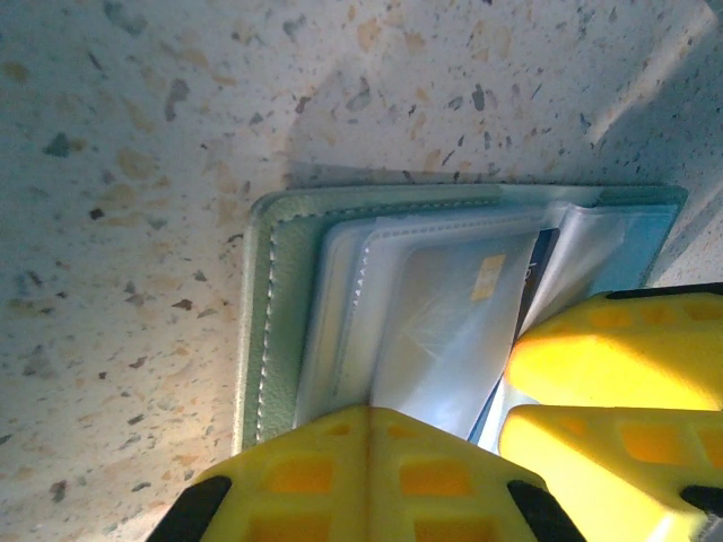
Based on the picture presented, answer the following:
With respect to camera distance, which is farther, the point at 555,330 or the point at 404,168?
the point at 555,330

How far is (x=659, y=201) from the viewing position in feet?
0.49

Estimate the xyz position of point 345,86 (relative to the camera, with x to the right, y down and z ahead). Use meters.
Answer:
(-0.002, -0.027, 0.065)

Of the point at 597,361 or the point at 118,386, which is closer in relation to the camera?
the point at 118,386

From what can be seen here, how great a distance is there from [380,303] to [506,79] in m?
0.05

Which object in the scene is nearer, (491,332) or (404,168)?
(404,168)

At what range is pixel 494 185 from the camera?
0.312 ft

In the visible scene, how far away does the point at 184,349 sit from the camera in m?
0.07

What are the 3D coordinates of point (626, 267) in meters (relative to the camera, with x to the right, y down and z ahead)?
(0.092, -0.001, 0.152)

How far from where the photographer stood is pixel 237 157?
6.1 cm

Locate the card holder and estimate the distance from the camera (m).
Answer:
[284,294], 0.073 m

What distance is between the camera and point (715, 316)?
0.381 feet

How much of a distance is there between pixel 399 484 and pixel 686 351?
0.302ft

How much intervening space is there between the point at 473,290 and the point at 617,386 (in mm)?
56

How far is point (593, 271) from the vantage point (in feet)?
0.45

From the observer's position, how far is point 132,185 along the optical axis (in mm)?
55

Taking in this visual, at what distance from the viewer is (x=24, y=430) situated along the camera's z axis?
0.06 m

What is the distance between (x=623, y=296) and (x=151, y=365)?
129mm
